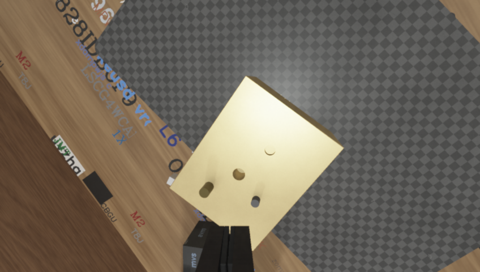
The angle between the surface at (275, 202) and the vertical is 90°.
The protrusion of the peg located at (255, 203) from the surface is 0.8 centimetres.
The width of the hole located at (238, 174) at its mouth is 1.2 centimetres.
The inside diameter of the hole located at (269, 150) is 1.0 centimetres.
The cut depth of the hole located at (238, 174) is 2.1 centimetres.
